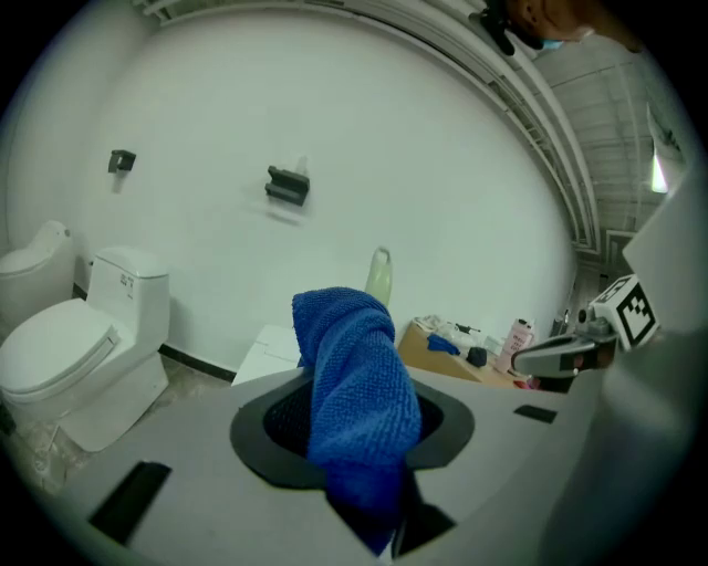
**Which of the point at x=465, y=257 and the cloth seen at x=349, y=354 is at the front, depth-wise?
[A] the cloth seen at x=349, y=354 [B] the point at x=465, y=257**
A

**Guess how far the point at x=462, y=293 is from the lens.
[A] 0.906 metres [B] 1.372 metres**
A

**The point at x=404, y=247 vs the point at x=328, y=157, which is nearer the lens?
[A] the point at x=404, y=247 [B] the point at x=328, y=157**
B

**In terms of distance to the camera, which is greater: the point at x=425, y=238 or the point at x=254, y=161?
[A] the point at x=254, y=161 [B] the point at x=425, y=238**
B

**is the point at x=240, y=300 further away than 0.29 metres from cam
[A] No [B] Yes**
B

